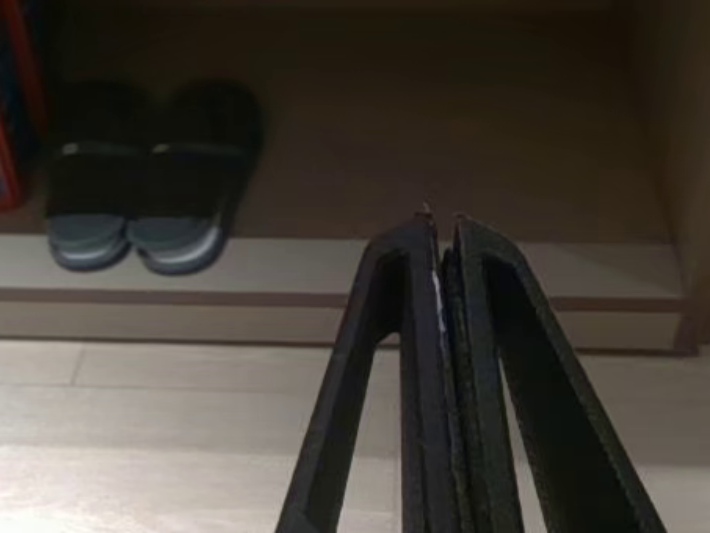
In the actual world, the spot at pixel (134, 155) is how far from the spot at pixel (646, 424)? Answer in a sentence. The spot at pixel (646, 424) lies at a distance from the spot at pixel (134, 155) of about 55.3 centimeters.
How far is the spot at pixel (27, 361) from where the picture was taken? Answer in a sentence. The depth of the spot at pixel (27, 361) is 96.8 centimeters.
Report the depth value at the spot at pixel (646, 364). Answer in a sentence. The z-distance from the camera to the spot at pixel (646, 364) is 95.0 centimeters.
Looking at this photo, what's the depth of the spot at pixel (701, 391)? Answer in a sentence. From the look of it, the spot at pixel (701, 391) is 92.8 centimeters from the camera.
Along the viewing direction, how far away is the spot at pixel (231, 204)? Answer in a sentence. In this image, the depth of the spot at pixel (231, 204) is roughly 99.7 centimeters.
Say the depth of the spot at pixel (646, 424). Answer in a sentence. The spot at pixel (646, 424) lies at roughly 90.3 centimeters from the camera.
